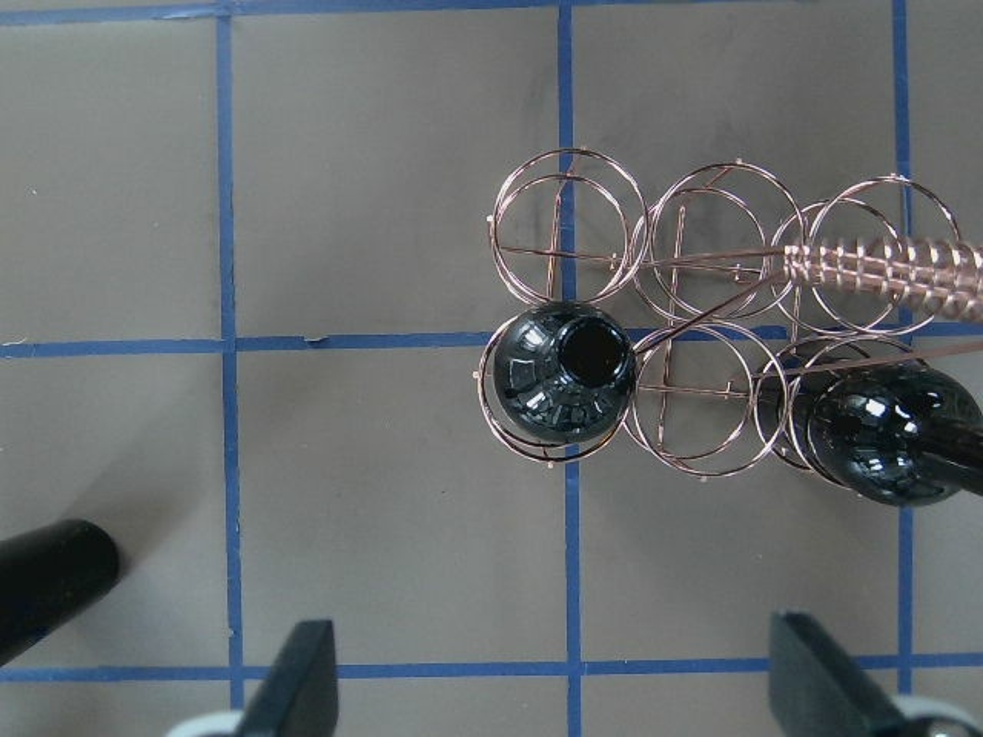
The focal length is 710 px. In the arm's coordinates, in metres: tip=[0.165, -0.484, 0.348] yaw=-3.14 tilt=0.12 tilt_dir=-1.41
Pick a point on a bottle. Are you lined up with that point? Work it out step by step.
Bottle: pixel (564, 356)
Where the gripper would land: (523, 464)
Gap right in the picture ~ 0.011 m
Gap up in the picture ~ 0.066 m
Picture right, in the arm's axes = (cos(yaw), sin(yaw)) = (cos(-3.14), sin(-3.14)) = (-1.000, -0.002)
Picture up, in the arm's axes = (-sin(yaw), cos(yaw)) = (0.002, -1.000)
Move = gap right * picture right + gap up * picture up = 0.011 * (-1.000, -0.002) + 0.066 * (0.002, -1.000) = (-0.011, -0.066) m
New position = tip + move = (0.165, -0.484) + (-0.011, -0.066) = (0.154, -0.550) m
Distance to move = sqrt((-0.011)**2 + (-0.066)**2) = 0.067 m
Lined up (within 0.02 m)? 0.067 >= 0.02, so no
